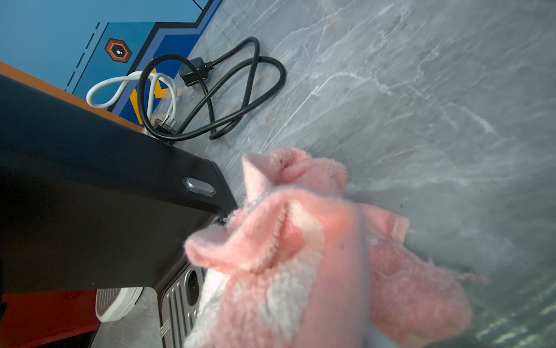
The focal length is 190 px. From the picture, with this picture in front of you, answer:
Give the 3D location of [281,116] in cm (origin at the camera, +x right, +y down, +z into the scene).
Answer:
(1.0, -5.5, 21.4)

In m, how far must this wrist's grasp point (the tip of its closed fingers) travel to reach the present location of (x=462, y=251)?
0.099

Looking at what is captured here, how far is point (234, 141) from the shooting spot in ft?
0.831

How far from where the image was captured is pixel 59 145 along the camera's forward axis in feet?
0.385

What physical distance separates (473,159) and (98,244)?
0.855 feet

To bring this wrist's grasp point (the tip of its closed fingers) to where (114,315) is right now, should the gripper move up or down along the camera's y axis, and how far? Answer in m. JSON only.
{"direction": "down", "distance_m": 0.145}

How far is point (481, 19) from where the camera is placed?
0.128 m

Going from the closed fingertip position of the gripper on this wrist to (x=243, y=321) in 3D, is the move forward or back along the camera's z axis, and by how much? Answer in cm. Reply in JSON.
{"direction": "back", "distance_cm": 4.1}

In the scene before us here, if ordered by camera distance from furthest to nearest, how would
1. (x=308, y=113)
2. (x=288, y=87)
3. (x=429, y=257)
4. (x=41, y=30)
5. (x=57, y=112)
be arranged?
(x=41, y=30) > (x=288, y=87) > (x=308, y=113) > (x=57, y=112) > (x=429, y=257)

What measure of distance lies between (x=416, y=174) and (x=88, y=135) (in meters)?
0.225

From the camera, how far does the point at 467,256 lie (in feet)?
0.326

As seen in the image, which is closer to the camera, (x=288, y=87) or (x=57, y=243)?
(x=57, y=243)

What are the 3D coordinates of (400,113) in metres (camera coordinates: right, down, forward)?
(0.093, -0.038, 0.140)

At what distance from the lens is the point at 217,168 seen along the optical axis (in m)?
0.251

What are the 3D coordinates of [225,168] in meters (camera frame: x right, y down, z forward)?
(-0.059, -0.002, 0.247)

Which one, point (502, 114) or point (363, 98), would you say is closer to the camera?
point (502, 114)

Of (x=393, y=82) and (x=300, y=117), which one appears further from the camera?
(x=300, y=117)

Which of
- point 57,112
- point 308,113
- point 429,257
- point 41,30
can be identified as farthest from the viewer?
point 41,30

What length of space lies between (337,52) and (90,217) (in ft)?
0.803

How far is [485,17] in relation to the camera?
0.417 feet

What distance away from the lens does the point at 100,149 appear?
13.8 cm

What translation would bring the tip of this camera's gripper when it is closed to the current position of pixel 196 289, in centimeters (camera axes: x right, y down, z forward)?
(-7.2, 5.5, 9.0)

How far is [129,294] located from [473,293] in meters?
0.360

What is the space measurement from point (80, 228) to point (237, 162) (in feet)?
0.472

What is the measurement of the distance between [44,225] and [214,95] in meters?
0.260

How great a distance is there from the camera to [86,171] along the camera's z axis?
0.391 ft

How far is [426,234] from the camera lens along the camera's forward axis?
11.2 cm
